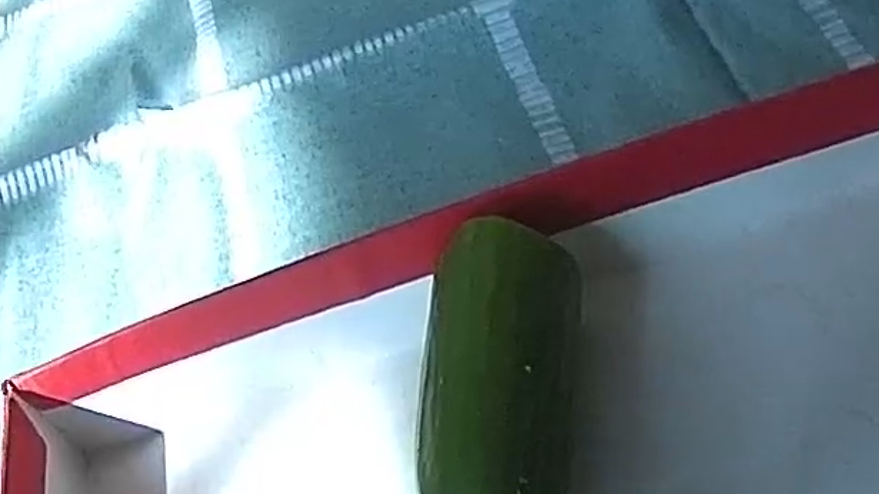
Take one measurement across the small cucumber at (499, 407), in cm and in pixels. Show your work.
True size ≈ 3.1 cm
Edge pixels: (419, 402), (573, 412)
Apparent size = sqrt((573 - 419)^2 + (412 - 402)^2) = 154 px
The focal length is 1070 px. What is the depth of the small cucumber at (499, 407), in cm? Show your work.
Depth = focal length * true size / apparent size = 1070 * 3.1 / 154 = 21.5 cm
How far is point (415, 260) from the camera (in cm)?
24.1
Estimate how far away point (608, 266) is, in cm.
25.0
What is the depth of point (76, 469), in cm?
24.4
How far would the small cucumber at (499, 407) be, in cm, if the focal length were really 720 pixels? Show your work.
Depth = focal length * true size / apparent size = 720 * 3.1 / 154 = 14.5 cm
